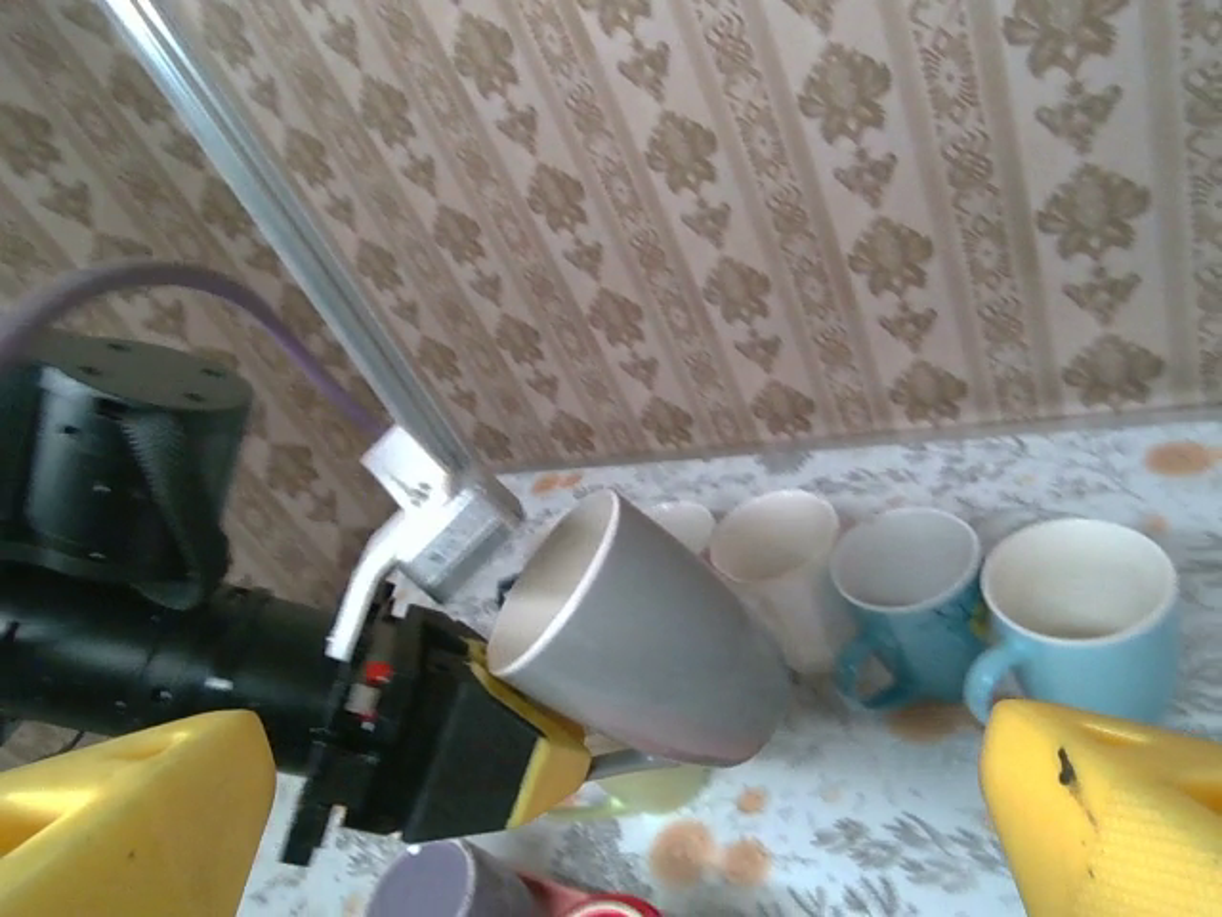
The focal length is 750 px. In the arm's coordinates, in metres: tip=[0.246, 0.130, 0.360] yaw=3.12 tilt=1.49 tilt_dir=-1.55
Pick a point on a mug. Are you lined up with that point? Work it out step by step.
Mug: at (1079, 591)
Where the gripper would land if lowered vertically: below the image
Gap right in the image ~ 0.143 m
Gap up in the image ~ 0.241 m
Image right, in the arm's axes = (cos(yaw), sin(yaw)) = (cos(3.12), sin(3.12)) = (-1.000, 0.022)
Image up, in the arm's axes = (-sin(yaw), cos(yaw)) = (-0.022, -1.000)
Move = gap right * image right + gap up * image up = 0.143 * (-1.000, 0.022) + 0.241 * (-0.022, -1.000) = (-0.148, -0.238) m
Goal = tip + move = (0.246, 0.130) + (-0.148, -0.238) = (0.098, -0.108) m
Length of the move = sqrt((-0.148)**2 + (-0.238)**2) = 0.280 m
Lined up (within 0.02 m)? 0.280 >= 0.02, so no
